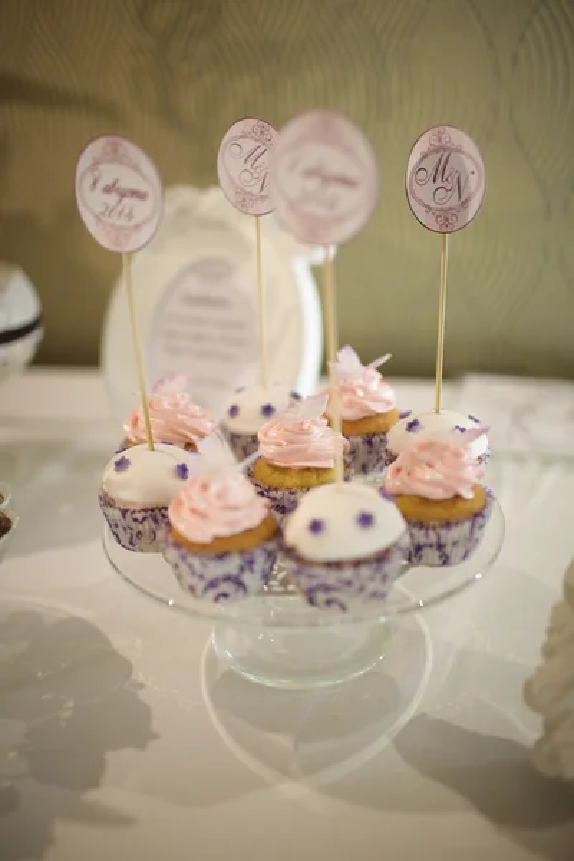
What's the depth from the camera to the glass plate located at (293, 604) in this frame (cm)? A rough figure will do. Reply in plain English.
The glass plate located at (293, 604) has a depth from the camera of 78 centimeters.
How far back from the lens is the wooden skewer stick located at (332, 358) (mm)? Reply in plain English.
From the viewpoint of this photo, the wooden skewer stick located at (332, 358) is 665 millimeters away.
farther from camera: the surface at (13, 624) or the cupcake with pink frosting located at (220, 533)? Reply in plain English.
As for the surface at (13, 624) and the cupcake with pink frosting located at (220, 533), the farther away is the surface at (13, 624).
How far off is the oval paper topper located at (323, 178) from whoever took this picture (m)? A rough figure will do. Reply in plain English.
From the viewpoint of this photo, the oval paper topper located at (323, 178) is 0.63 meters away.
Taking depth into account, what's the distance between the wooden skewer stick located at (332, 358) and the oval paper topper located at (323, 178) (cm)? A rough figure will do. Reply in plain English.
The straight-line distance between the wooden skewer stick located at (332, 358) and the oval paper topper located at (323, 178) is 10 centimeters.
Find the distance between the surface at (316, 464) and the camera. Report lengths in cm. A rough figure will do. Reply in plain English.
The surface at (316, 464) is at a depth of 77 centimeters.
